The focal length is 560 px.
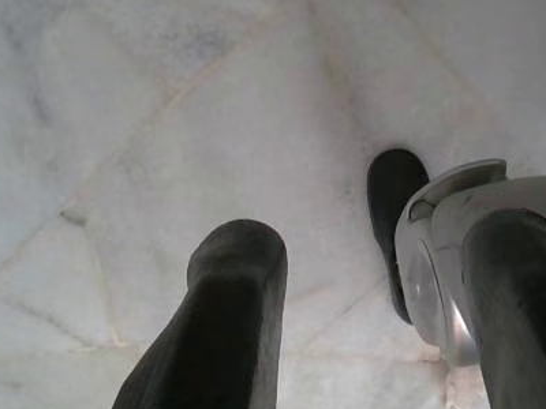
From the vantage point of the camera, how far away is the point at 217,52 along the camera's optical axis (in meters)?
0.588

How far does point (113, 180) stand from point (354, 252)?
269 mm

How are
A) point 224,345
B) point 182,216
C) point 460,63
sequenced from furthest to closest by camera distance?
point 182,216
point 460,63
point 224,345

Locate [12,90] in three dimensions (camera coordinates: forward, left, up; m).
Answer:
(0.626, 0.275, 0.121)

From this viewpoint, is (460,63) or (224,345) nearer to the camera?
(224,345)

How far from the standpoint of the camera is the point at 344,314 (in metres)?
0.593

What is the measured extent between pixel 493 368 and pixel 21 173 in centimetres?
63.4

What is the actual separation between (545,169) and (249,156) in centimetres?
31.0

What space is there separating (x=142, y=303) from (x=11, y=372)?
6.99 inches

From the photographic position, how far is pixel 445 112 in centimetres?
55.9

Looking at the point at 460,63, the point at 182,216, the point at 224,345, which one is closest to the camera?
the point at 224,345

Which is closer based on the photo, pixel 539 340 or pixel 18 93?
pixel 539 340

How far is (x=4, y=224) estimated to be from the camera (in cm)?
64.4

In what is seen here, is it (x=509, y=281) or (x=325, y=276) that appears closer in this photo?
(x=509, y=281)

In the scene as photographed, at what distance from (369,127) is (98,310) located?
35.9cm

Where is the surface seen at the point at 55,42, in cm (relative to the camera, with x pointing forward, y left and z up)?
(61.3, 22.7, 17.0)

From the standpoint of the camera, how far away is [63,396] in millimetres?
655

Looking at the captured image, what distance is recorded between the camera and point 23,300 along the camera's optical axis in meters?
0.650

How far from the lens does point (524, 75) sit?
0.545 meters

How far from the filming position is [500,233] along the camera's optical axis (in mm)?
89

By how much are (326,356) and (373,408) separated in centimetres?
7.8

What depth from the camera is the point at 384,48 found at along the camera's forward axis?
0.562 metres

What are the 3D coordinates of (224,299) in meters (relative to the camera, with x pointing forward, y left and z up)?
(0.074, 0.006, -0.012)
